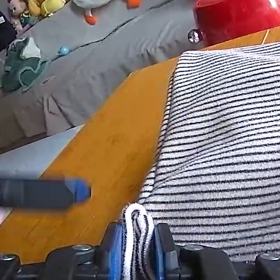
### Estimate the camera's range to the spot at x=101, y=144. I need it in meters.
Roughly 0.444 metres.

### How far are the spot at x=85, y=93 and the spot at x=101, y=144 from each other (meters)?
Roughly 1.014 metres.

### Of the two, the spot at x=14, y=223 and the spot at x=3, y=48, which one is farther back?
The spot at x=3, y=48.

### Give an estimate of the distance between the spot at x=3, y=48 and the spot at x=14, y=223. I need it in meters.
Roughly 2.407 metres.

